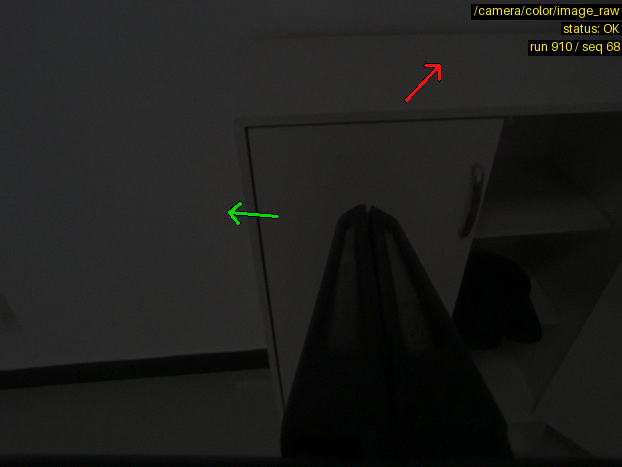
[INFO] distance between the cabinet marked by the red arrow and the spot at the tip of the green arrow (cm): 42.1
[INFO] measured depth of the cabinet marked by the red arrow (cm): 45.0
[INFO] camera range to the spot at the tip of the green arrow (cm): 73.2
